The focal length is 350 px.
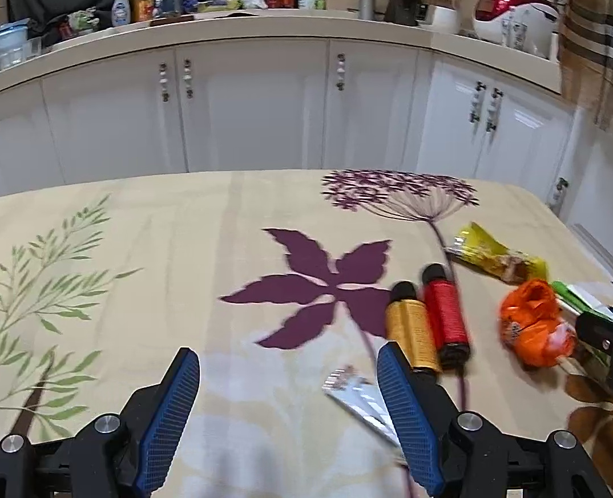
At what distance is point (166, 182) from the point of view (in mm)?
340

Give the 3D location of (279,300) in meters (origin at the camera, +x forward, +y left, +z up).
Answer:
(0.214, 0.017, -0.032)

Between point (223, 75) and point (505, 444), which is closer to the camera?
point (505, 444)

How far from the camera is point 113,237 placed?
26.1cm

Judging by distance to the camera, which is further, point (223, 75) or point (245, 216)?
point (223, 75)

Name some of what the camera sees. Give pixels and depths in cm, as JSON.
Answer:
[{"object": "floral cloth", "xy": [55, 294], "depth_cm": 20.5}, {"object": "amber bottle", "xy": [410, 327], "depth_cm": 17.3}]

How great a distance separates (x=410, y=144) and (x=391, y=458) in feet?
3.760

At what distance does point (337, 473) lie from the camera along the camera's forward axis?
0.131 m

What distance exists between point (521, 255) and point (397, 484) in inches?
7.32

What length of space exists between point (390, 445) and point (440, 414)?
80 millimetres

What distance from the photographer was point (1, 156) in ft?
2.640

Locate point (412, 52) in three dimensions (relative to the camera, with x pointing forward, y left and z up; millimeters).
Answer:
(937, -338, 615)

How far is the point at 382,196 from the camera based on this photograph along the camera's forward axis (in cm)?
32.3

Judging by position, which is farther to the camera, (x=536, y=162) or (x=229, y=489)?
(x=536, y=162)

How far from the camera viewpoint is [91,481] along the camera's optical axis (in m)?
0.049

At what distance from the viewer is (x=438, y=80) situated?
0.953m

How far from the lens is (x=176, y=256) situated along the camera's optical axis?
244 millimetres

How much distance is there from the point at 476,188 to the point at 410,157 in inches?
34.29
